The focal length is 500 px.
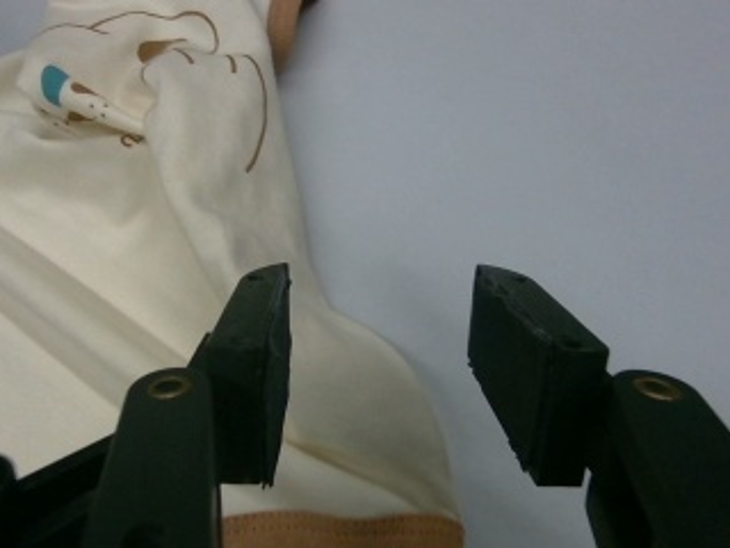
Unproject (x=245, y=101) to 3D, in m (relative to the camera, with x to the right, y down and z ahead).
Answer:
(-0.042, -0.061, 0.172)

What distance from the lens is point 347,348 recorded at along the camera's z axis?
15.2 cm

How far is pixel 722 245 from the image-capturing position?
0.178 meters

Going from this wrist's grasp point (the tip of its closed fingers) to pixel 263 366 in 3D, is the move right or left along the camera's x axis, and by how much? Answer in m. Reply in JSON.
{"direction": "left", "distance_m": 0.018}

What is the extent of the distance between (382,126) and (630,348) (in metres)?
0.122

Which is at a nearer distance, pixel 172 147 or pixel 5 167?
pixel 172 147

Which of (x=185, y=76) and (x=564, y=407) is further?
(x=185, y=76)

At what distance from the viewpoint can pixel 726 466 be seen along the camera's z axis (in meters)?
0.056

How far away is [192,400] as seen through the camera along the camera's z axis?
0.064 m

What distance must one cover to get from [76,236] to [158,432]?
147mm

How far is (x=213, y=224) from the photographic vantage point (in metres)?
0.138

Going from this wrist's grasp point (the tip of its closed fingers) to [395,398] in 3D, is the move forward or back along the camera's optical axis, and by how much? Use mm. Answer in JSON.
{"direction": "forward", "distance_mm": 34}

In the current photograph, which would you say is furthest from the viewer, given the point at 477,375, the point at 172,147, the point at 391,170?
the point at 391,170

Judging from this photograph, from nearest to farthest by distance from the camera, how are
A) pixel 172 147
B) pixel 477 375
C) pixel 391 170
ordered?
pixel 477 375 < pixel 172 147 < pixel 391 170

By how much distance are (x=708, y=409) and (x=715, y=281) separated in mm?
129

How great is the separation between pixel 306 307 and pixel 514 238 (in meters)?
0.078

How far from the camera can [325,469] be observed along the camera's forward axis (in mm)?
136

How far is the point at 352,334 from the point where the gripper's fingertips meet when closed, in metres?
0.045

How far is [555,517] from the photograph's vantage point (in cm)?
13.7

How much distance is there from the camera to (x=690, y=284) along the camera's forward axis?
171 millimetres

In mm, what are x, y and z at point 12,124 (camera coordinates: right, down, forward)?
(-140, -59, 188)

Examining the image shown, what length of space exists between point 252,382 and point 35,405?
118 mm

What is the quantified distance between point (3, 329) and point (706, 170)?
26.0 centimetres

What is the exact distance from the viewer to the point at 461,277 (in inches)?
6.74

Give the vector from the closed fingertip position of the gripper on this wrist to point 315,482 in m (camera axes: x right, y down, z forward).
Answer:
(-0.016, 0.049, 0.022)

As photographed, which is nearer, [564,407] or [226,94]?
[564,407]

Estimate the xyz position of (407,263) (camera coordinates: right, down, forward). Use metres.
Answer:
(0.014, -0.004, 0.173)
